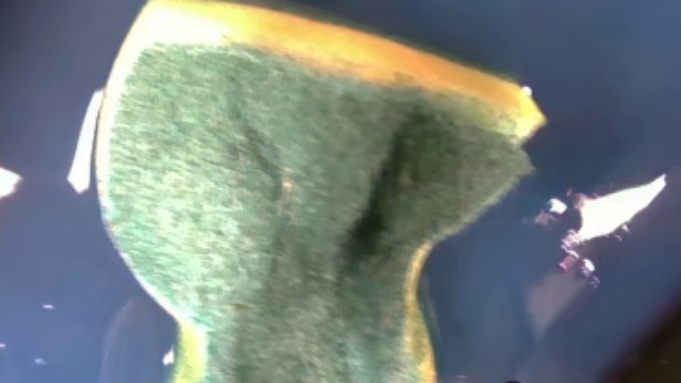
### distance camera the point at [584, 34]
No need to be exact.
0.12 m.

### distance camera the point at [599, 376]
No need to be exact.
0.16 m.

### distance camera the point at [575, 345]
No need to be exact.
0.15 m.

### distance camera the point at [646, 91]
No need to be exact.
0.12 m.

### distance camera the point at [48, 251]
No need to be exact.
0.13 m.

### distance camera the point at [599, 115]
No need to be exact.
0.12 m.

